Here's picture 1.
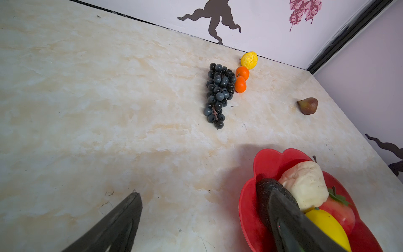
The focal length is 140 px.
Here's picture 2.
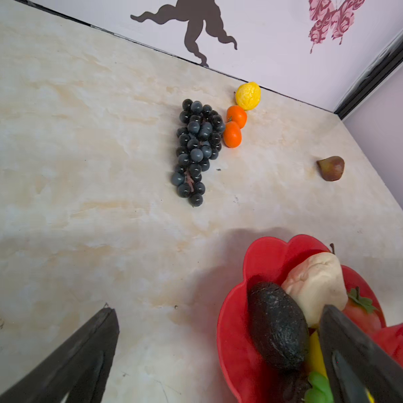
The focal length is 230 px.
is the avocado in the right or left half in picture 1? Right
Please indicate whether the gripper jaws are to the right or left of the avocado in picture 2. Left
